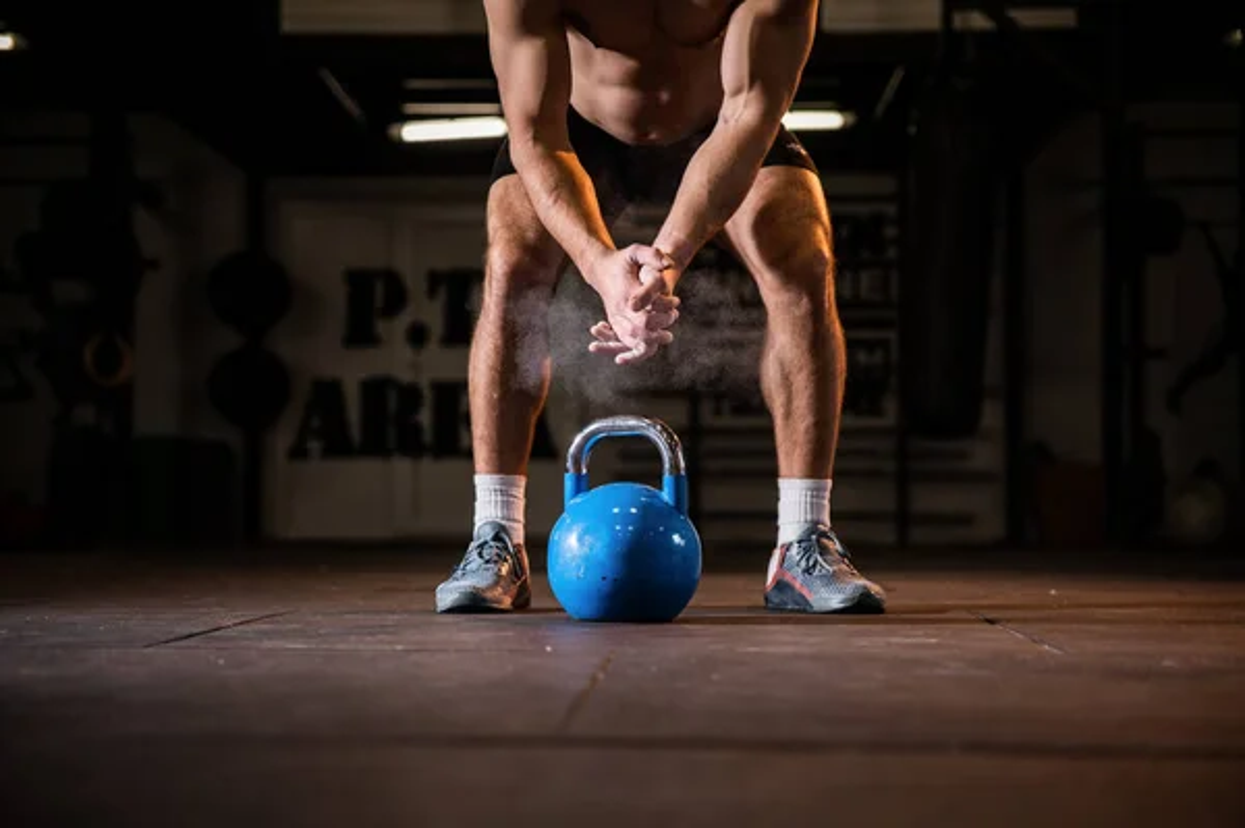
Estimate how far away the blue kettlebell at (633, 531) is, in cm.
273.6
